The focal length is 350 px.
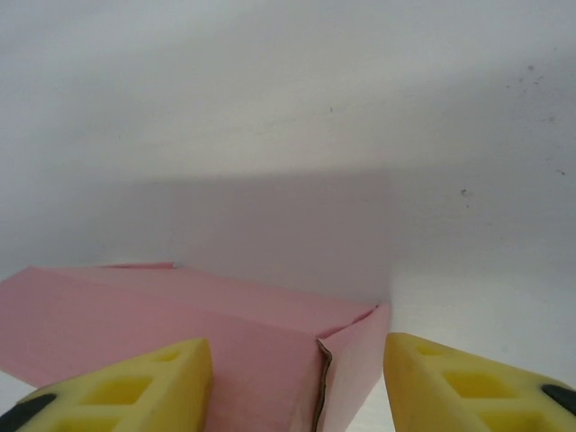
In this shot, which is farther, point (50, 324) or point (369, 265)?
point (369, 265)

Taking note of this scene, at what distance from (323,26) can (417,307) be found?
0.19 metres

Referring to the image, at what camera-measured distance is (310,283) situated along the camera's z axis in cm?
20.6

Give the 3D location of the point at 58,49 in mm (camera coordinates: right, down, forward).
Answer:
(-245, -175, 367)

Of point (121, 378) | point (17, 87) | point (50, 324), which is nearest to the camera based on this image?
point (121, 378)

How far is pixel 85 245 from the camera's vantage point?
29.0 centimetres

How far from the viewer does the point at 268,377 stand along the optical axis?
9.6cm

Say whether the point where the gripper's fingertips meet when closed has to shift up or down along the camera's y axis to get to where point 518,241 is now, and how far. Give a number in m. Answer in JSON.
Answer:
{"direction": "up", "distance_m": 0.023}

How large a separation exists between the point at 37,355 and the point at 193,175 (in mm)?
152

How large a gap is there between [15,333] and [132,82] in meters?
0.23

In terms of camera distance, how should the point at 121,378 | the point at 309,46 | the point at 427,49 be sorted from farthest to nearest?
the point at 309,46, the point at 427,49, the point at 121,378

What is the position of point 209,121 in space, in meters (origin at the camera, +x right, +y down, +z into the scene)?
(-0.060, -0.070, 0.262)

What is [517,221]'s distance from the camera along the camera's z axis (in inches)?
6.68

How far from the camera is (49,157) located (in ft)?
1.10

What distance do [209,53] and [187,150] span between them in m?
0.08

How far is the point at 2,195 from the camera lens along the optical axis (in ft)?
1.17

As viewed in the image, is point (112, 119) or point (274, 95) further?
point (112, 119)

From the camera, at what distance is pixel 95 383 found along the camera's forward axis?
0.07 meters

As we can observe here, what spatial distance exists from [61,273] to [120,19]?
280 millimetres

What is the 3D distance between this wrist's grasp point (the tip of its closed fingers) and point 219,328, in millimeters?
34

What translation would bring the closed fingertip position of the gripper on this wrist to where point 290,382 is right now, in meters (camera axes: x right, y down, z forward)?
(-0.001, 0.009, 0.000)

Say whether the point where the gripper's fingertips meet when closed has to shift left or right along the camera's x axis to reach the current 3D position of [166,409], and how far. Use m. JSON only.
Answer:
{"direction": "left", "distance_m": 0.024}

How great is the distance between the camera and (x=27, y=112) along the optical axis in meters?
0.37

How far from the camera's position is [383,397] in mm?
178

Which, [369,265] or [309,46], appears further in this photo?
[309,46]

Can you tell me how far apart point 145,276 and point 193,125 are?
0.12 m

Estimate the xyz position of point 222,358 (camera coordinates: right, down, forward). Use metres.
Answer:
(-0.020, 0.043, 0.104)
